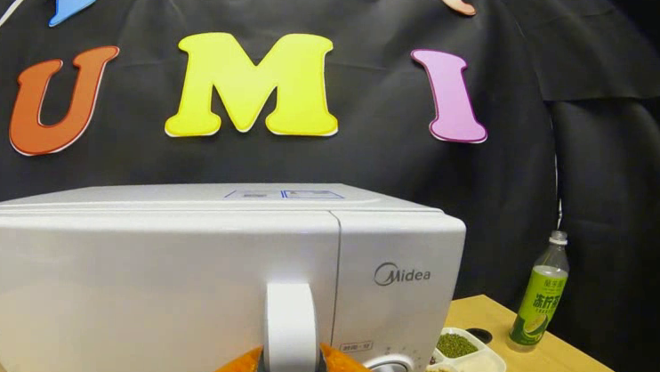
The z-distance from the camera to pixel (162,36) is 0.50 metres.
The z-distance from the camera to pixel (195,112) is 0.53 metres.
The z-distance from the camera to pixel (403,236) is 0.14 metres.
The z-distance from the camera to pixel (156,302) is 0.11 metres.
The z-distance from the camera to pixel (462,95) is 0.66 metres.
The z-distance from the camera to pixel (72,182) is 0.41 metres.
